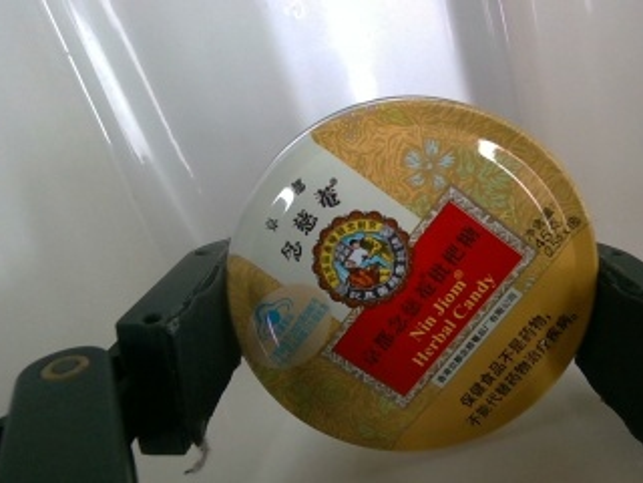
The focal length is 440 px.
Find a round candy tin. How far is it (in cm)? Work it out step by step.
Position in the image: (412, 266)
Endpoints: (228, 273), (595, 273)
Apparent size = 595 - 228 = 367 px
Real size: about 6.4 cm
Depth = focal length * real size / apparent size = 440 * 6.4 / 367 = 7.7 cm
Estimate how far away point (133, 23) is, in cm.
14.0
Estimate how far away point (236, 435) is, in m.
0.182
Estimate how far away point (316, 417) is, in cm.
8.1
